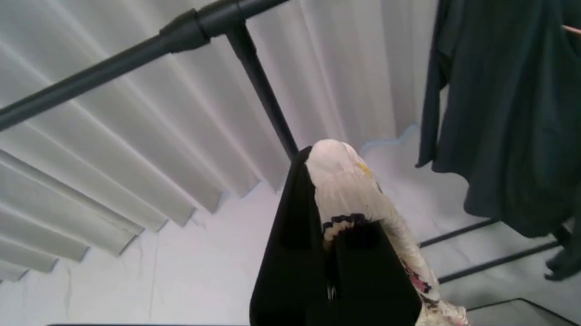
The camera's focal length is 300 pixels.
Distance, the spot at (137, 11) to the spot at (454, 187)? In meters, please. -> 1.312 meters
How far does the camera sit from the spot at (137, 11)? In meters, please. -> 0.828 meters
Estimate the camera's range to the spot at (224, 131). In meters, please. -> 1.266 meters
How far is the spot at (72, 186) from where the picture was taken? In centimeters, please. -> 126.0 centimeters
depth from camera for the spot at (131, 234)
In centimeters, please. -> 163.5 centimeters
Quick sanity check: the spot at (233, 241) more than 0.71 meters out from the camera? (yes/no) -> yes
